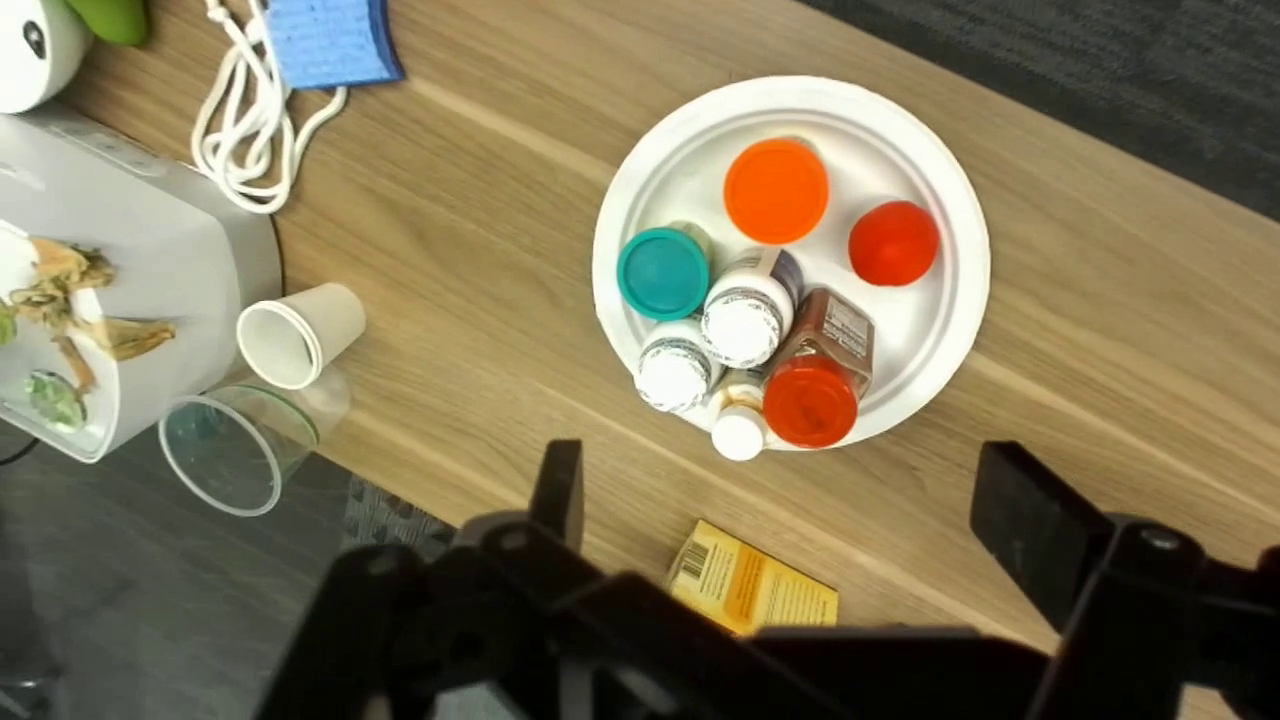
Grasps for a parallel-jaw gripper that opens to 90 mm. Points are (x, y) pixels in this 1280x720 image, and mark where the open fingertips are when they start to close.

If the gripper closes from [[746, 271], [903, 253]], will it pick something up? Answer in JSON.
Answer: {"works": false, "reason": "misses"}

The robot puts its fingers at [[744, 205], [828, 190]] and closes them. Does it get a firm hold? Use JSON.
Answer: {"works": false, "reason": "too_narrow"}

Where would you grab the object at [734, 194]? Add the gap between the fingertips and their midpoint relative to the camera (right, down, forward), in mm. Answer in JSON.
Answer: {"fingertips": [[723, 145], [842, 215]], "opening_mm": 72, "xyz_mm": [72, -96, 380]}

